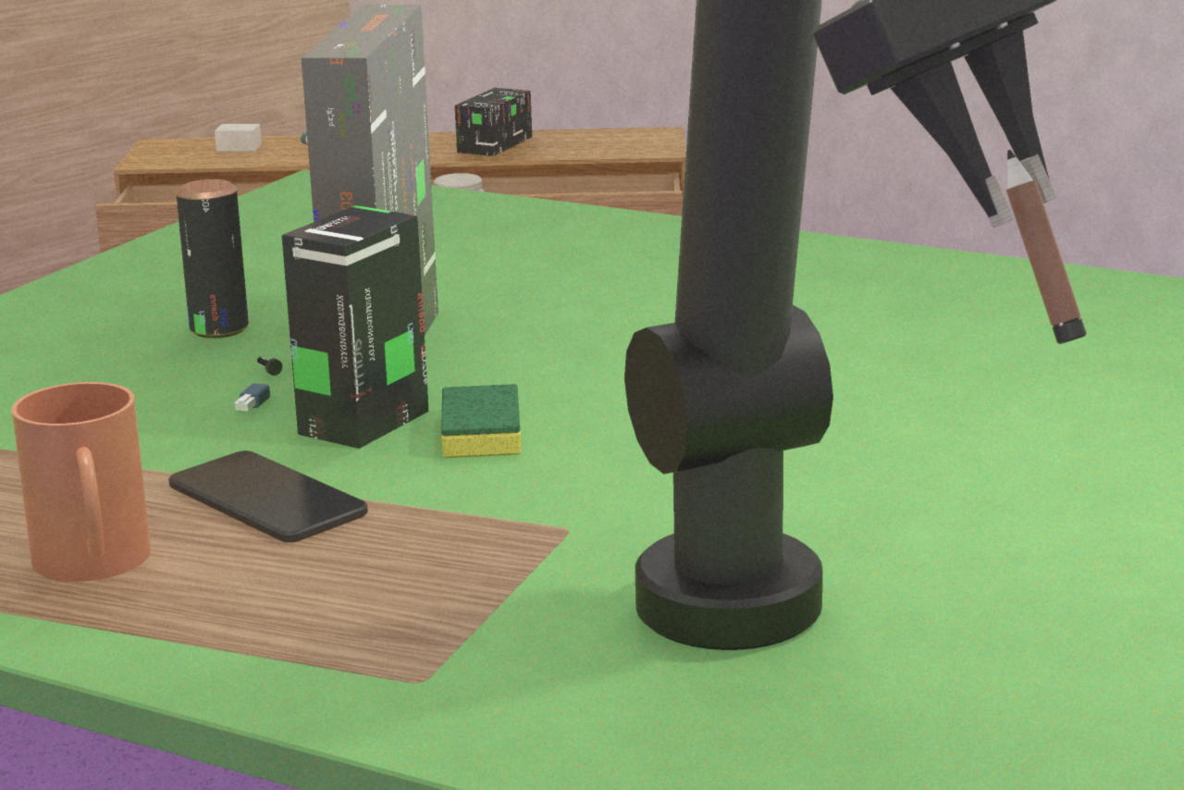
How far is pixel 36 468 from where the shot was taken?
4.861 feet

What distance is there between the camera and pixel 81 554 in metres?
1.498

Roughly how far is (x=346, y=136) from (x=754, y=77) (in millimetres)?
578

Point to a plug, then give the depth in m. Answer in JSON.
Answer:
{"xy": [252, 397], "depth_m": 1.801}

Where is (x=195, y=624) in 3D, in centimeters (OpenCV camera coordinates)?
(-25.8, 15.0, 143.9)

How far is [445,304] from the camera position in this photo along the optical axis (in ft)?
6.696

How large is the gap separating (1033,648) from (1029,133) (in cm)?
43.7

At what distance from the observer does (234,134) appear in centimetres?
338.8

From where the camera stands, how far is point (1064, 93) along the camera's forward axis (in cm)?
389.9

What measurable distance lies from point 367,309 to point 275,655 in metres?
0.378

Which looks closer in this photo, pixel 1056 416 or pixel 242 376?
pixel 1056 416

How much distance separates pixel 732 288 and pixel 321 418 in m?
0.517

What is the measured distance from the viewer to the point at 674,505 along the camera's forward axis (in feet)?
4.599

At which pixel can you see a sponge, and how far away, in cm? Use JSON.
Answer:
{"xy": [480, 421], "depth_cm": 169.7}

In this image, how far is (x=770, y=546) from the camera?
1.394 meters

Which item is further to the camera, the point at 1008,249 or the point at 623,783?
the point at 1008,249

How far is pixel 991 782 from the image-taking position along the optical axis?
1.229m

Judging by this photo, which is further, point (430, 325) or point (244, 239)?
point (244, 239)

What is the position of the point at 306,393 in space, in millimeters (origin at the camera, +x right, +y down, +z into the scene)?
(-223, -1, 1727)
